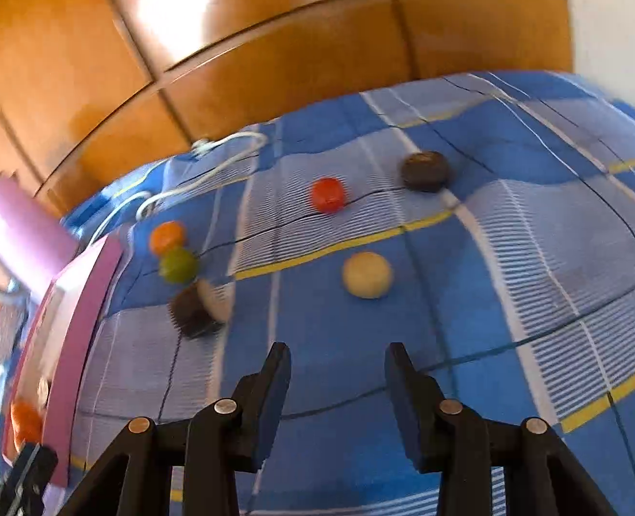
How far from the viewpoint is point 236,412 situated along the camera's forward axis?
7.3cm

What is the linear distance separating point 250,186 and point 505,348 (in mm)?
279

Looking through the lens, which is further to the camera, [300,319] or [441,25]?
[441,25]

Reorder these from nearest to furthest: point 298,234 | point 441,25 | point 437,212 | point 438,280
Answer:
1. point 438,280
2. point 437,212
3. point 298,234
4. point 441,25

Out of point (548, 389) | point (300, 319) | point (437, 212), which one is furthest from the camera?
point (437, 212)

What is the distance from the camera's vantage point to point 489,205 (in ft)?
0.525

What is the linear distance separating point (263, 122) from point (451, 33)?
351 mm

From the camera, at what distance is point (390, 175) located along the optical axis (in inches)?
9.48

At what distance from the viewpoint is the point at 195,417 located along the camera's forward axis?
2.71 inches

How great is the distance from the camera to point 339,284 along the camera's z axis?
0.594ft

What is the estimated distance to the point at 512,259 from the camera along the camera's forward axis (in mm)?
136

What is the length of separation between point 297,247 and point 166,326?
12.3 centimetres

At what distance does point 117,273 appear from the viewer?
0.982 ft

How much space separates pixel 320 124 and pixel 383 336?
0.301 m

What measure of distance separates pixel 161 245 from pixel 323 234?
0.166 meters

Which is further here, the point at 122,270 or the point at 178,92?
the point at 178,92

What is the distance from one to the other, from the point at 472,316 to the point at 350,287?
6.8cm

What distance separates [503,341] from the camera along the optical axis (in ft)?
0.372

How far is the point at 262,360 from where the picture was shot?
6.35 inches

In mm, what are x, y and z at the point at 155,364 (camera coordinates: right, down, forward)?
(-122, 77, 186)

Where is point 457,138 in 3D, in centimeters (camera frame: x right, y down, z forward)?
(13.4, -11.7, 24.7)

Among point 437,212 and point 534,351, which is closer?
point 534,351

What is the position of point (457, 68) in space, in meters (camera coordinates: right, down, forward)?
(0.231, -0.326, 0.385)
